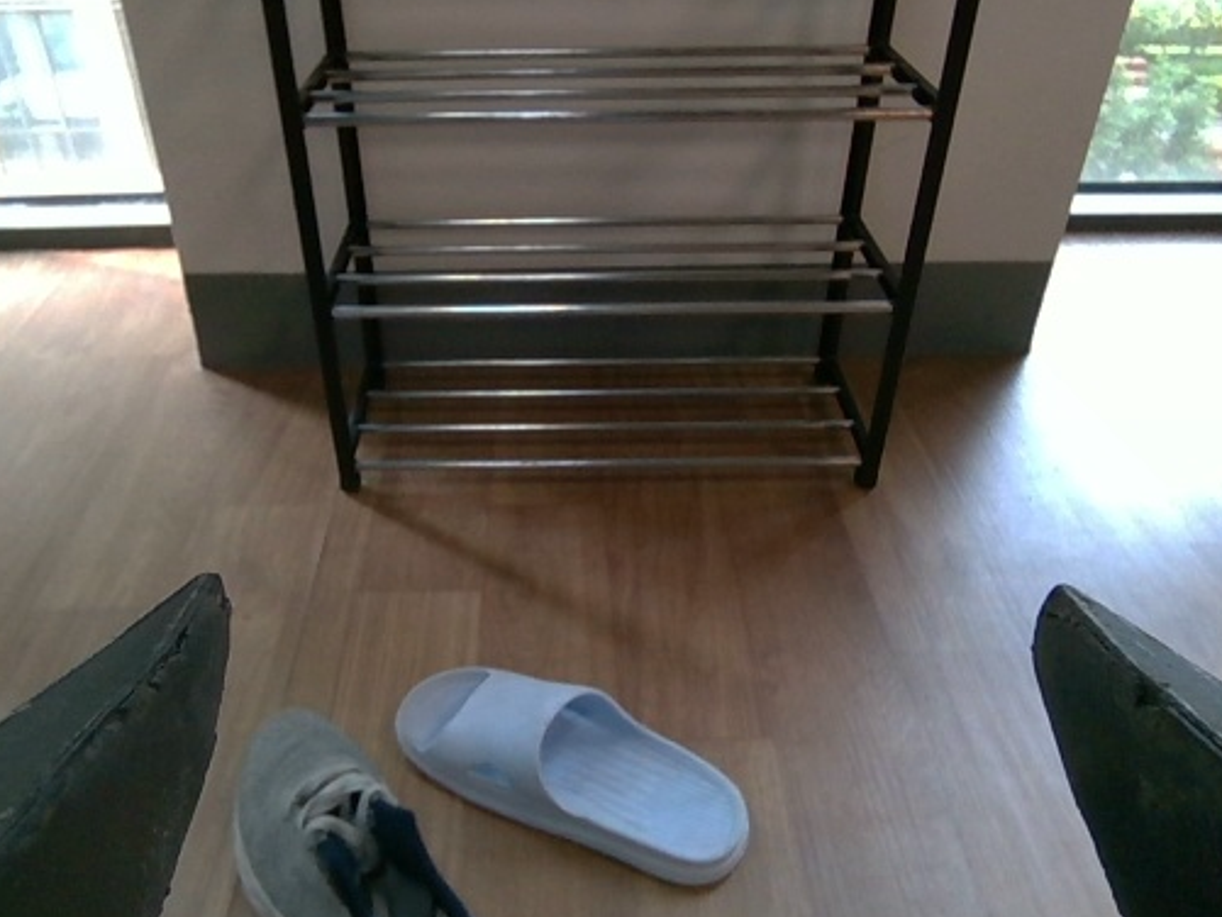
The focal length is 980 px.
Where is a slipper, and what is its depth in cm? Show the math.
Pixel: (550, 757)
Edge pixels: (407, 695), (747, 831)
Span in pixels = √((747 − 407)² + (831 − 695)²) = 366 px
Actual span ≈ 24.2 cm
Depth = focal length × actual span ÷ span in pixels = 980 × 24.2 ÷ 366 = 64.8 cm
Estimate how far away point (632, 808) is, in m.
0.61
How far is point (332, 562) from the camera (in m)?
0.83
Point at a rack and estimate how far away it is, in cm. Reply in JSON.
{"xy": [415, 403], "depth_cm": 104.3}
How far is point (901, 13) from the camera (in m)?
0.88
